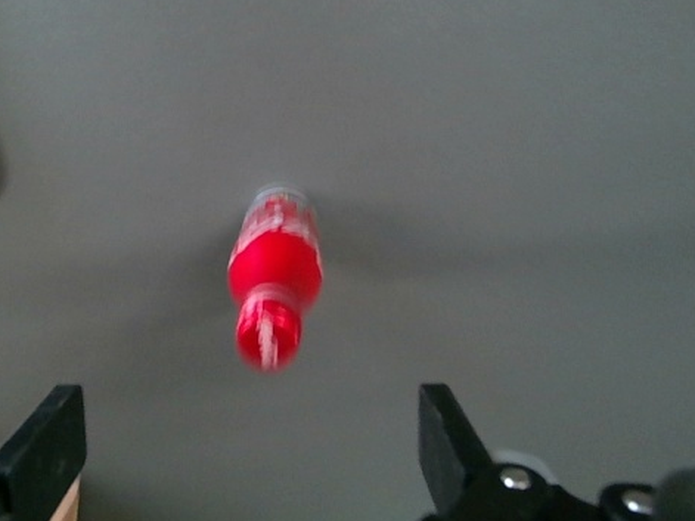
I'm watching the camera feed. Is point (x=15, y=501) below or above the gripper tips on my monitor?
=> Below
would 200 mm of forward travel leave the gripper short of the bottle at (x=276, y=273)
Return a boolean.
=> False
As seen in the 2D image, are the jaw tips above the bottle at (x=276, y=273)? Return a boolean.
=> False
